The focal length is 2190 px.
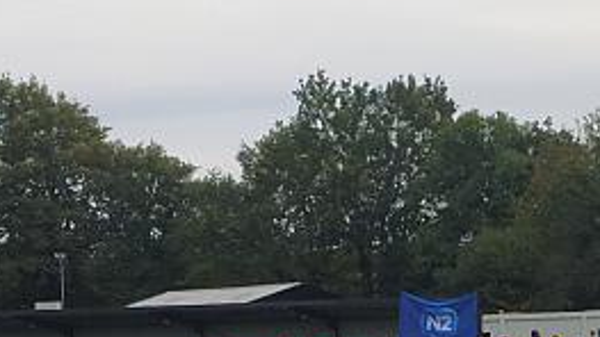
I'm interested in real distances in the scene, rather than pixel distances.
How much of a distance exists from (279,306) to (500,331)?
25.5 ft

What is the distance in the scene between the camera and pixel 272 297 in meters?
79.5

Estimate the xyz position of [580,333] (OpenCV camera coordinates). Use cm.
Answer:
(817, 483, 6359)

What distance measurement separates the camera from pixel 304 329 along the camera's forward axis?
71.1m

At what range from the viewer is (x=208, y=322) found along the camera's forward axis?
7349cm

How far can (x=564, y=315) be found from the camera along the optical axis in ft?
209

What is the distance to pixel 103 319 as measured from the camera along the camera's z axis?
75.3 metres

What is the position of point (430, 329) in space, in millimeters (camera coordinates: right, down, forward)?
(3252, 4032, 54901)

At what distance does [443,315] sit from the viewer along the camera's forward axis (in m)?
54.9

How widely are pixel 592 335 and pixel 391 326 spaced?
8085 mm

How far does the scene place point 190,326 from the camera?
74.5m

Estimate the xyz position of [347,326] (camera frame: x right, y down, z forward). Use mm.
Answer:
(1526, 5061, 70086)

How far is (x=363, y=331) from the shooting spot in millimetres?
69798

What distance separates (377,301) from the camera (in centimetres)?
6715
